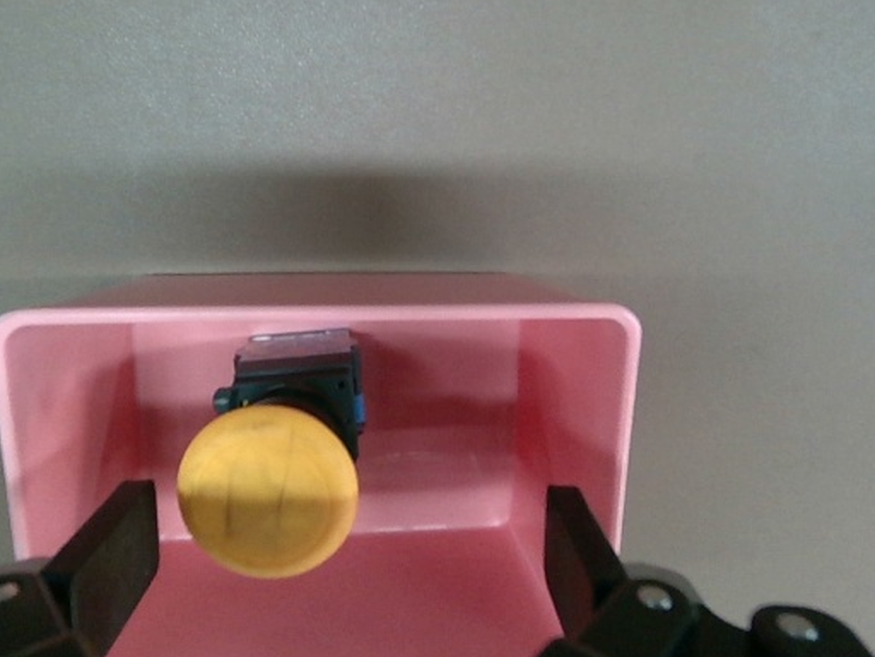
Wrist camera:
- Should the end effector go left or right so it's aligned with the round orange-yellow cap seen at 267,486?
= left
